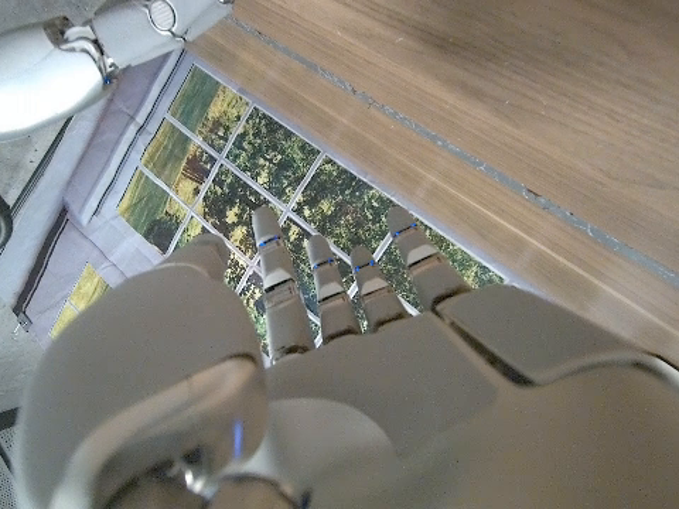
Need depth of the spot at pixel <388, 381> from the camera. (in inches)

The depth of the spot at pixel <388, 381> is 2.5 in.

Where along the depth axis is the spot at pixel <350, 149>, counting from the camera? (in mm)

Looking through the camera, the spot at pixel <350, 149> is about 552 mm away.

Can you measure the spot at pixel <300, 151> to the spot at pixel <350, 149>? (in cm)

The segment joining the spot at pixel <300, 151> and the spot at pixel <350, 149> has a length of 14.2 cm.

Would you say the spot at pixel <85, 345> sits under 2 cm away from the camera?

no

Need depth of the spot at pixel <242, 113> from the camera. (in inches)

The distance between the lens and the spot at pixel <242, 113> is 26.9 in.

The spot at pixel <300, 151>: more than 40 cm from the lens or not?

yes

